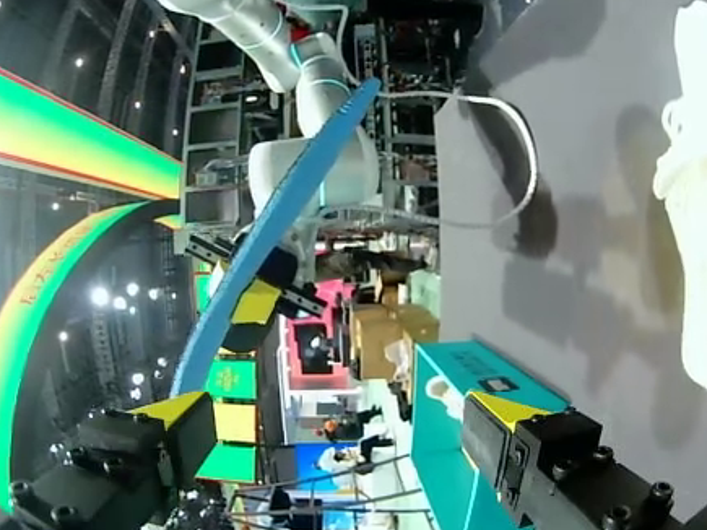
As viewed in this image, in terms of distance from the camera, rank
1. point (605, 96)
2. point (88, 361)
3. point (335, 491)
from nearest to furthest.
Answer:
1. point (605, 96)
2. point (88, 361)
3. point (335, 491)

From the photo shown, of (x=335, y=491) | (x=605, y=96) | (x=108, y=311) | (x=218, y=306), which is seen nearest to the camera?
(x=218, y=306)

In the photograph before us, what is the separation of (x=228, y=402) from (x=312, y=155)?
7769mm

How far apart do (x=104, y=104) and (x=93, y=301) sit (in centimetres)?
323.2

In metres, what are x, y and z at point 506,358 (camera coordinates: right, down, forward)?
(0.287, 0.174, 0.585)

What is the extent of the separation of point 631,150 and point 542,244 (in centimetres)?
22.6

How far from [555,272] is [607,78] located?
28.3 cm

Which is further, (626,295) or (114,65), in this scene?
(114,65)

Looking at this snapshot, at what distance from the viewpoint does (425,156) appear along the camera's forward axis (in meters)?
2.52

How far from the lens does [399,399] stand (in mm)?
3153

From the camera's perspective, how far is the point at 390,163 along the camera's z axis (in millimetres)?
2408

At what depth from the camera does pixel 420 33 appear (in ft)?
7.73

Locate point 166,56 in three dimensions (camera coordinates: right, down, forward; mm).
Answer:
(-3695, -4170, 5157)

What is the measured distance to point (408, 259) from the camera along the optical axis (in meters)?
3.77

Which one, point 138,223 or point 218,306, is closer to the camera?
point 218,306

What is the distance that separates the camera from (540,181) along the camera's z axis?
0.47 metres

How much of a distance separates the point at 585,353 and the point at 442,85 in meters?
2.56

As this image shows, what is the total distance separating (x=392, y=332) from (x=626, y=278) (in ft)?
9.75

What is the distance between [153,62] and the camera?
490.0 cm

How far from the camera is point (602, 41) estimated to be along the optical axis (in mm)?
265

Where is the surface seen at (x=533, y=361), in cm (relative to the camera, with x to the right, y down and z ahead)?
(29.2, 15.5, 48.7)

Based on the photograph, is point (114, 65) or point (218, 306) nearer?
point (218, 306)

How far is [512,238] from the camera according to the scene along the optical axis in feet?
1.85
